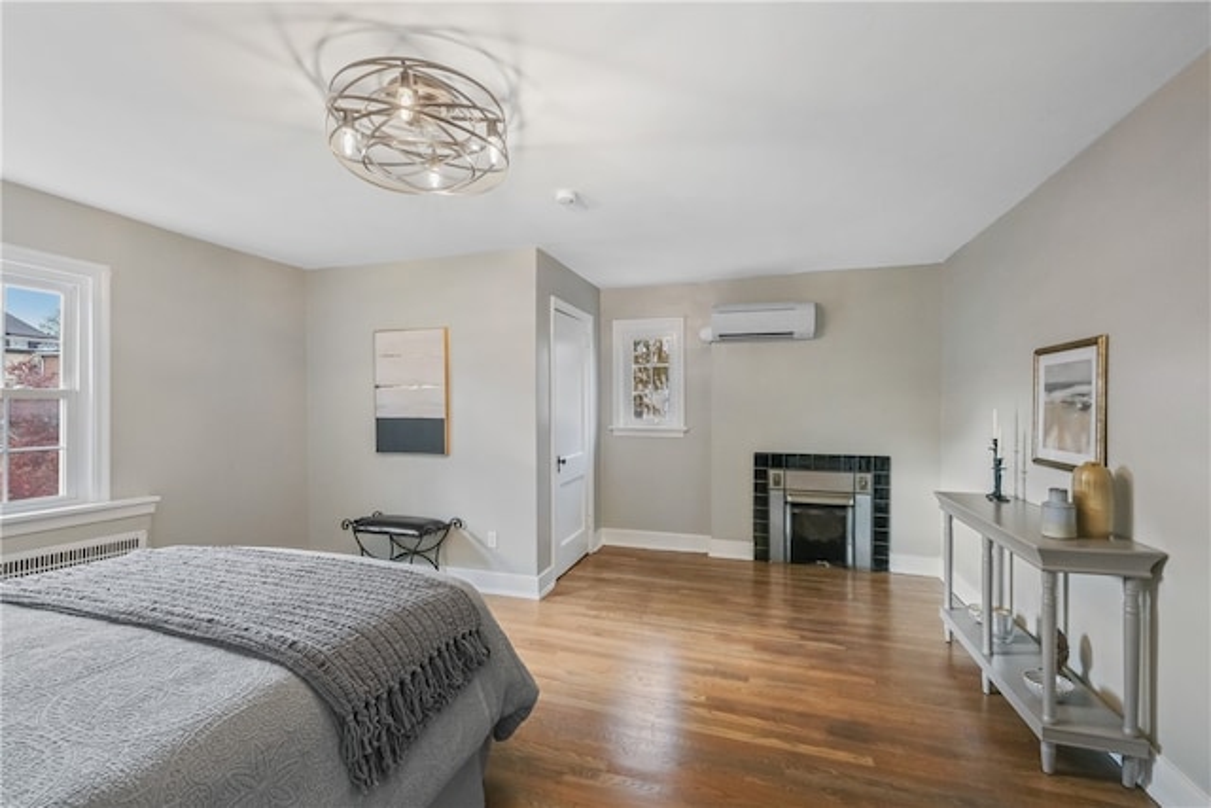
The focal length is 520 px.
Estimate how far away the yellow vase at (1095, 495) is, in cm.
190.1
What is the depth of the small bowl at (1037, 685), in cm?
202.2
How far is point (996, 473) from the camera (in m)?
2.67
